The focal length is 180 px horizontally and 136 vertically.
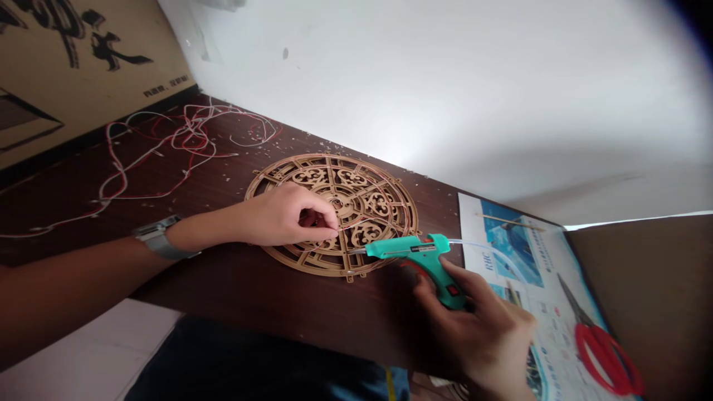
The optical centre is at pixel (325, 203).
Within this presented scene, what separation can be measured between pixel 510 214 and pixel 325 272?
1.532ft

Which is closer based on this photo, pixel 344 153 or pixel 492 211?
pixel 344 153

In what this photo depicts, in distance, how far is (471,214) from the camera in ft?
1.193

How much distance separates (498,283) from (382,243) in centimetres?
24.8

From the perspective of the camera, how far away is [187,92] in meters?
0.325

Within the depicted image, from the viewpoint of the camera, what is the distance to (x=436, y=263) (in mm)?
215

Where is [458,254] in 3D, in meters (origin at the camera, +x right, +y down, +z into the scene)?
(0.227, 0.116, 0.307)

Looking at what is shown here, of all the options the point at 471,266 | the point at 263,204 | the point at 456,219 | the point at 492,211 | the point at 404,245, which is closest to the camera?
the point at 263,204

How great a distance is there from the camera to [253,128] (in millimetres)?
331

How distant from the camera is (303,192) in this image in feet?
0.605

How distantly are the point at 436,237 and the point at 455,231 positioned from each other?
15.0 centimetres

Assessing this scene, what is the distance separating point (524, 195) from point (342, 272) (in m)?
0.500

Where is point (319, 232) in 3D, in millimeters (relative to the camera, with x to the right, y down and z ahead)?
(-6, 45, 203)

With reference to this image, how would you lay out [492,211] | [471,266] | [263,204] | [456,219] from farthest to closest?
[492,211] > [456,219] > [471,266] > [263,204]

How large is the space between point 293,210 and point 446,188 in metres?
0.365

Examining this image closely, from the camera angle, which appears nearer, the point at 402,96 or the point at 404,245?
the point at 404,245

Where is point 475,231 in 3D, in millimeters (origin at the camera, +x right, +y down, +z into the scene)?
(291, 73, 348)

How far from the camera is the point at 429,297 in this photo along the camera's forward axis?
19.8 cm

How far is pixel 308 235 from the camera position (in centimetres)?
19.2

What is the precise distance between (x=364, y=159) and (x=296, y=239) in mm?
269

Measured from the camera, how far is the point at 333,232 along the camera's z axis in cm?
22.2

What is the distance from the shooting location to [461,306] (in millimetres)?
201

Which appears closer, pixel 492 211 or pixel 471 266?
pixel 471 266
